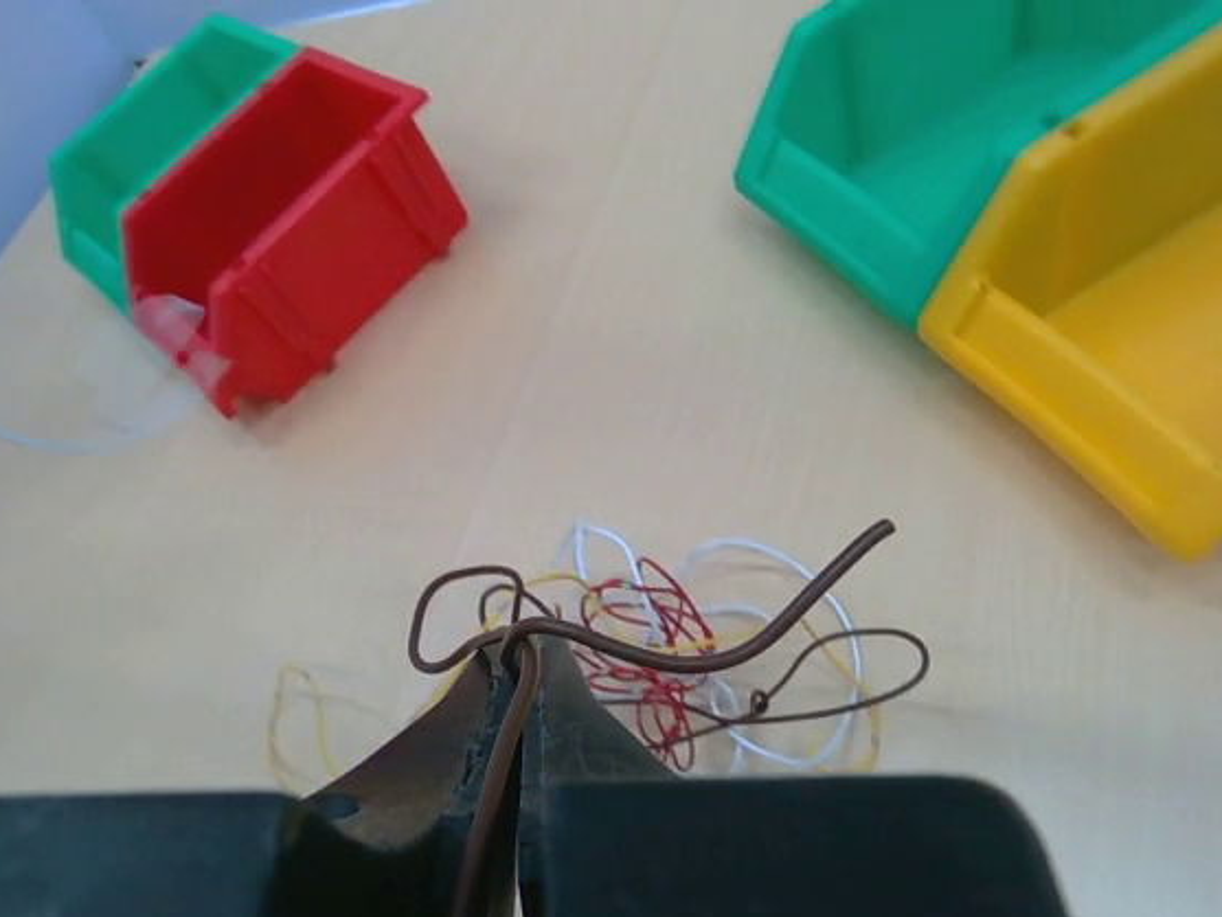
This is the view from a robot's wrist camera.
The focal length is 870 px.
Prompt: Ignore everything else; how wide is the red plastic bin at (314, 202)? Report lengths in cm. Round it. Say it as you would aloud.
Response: Thirteen centimetres

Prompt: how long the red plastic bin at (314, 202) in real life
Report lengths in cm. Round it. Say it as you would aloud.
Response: Nineteen centimetres

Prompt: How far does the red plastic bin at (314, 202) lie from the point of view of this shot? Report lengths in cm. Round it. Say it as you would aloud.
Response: Forty centimetres

